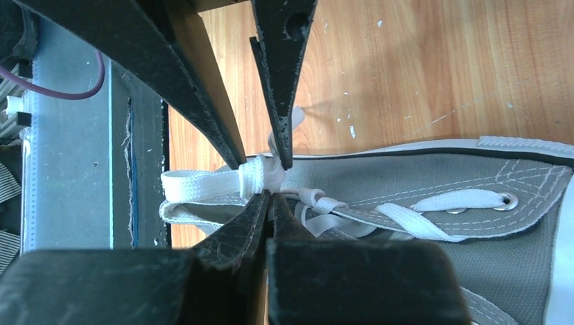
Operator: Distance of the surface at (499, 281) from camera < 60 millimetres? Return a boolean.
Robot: False
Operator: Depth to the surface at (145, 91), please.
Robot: About 354 millimetres from the camera.
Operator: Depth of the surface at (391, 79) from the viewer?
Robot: The surface at (391, 79) sits about 183 millimetres away.
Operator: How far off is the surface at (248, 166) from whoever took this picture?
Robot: I'd say 135 millimetres.
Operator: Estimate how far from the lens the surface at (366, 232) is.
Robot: About 138 millimetres from the camera.
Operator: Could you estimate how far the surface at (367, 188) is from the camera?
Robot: Estimated at 157 millimetres.
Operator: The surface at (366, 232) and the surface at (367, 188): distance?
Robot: ~27 millimetres
